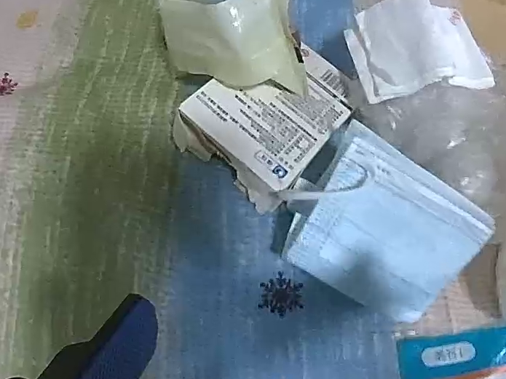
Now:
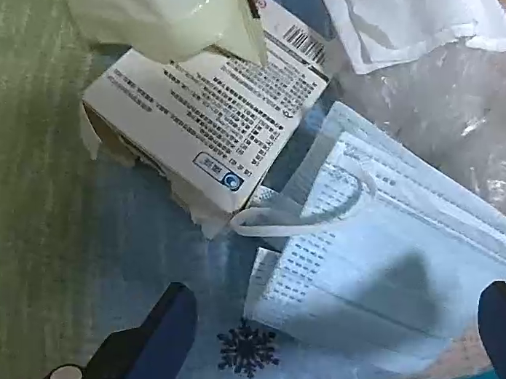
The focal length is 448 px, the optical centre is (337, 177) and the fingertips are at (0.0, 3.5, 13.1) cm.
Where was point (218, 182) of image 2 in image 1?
[270, 171]
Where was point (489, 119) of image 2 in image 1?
[467, 137]
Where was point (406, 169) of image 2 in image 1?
[399, 165]
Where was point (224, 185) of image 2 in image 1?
[274, 173]
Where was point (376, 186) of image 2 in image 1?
[376, 174]
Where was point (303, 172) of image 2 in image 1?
[328, 165]
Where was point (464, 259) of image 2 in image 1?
[439, 231]
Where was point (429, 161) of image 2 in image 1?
[419, 164]
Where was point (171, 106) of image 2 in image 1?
[240, 119]
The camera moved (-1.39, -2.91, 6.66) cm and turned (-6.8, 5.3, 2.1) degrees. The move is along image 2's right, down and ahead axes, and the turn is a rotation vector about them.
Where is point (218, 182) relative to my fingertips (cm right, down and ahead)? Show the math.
Same point in image 1: (270, 171)
Lens distortion: small
With the camera's turn undone = (270, 171) rotated by (6.8, -5.3, -2.1) degrees = (225, 120)
Disparity in y = 120 - 182 = -62 px
Pixels from centre = 120 - 177 = -57 px
Depth = (focal length × move down - pixels from centre × move ahead) / disparity = (448 × (-2.91) - (-57) × 6.66) / (-62) = (-1303.68 - (-379.62)) / (-62) = -924.06 / (-62) = 14.9 cm
Right of the camera = (x - centre x) × depth / focal length = (218 - 337) × 14.9 / 448 = -4.0 cm
Down from the camera = (y - centre y) × depth / focal length = (182 - 177) × 14.9 / 448 = 0.2 cm
From the fingertips = (right, down, depth) - fingertips = (-4.0, 0.2, 14.9) - (0.0, 3.5, 13.1) = (-4.0, -3.3, 1.8) cm
If I closed now, would that point be between the fingertips? no
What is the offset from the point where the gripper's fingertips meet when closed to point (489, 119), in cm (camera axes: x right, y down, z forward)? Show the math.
Same point in image 1: (467, 137)
Lens distortion: small
With the camera's turn undone = (467, 137) rotated by (6.8, -5.3, -2.1) degrees = (423, 80)
Disparity in x = 423 - 489 = -66 px
Pixels from centre = 423 - 337 = 86 px
Depth = (focal length × move right - pixels from centre × move ahead) / disparity = (448 × (-1.39) - 86 × 6.66) / (-66) = (-622.72 - 572.76) / (-66) = -1195.48 / (-66) = 18.1 cm
Right of the camera ≈ 6.5 cm
Down from the camera ≈ -2.5 cm
From the fingertips = (right, down, depth) - fingertips = (6.5, -2.5, 18.1) - (0.0, 3.5, 13.1) = (6.5, -6.0, 5.0) cm
If I closed now, would that point be between the fingertips? no
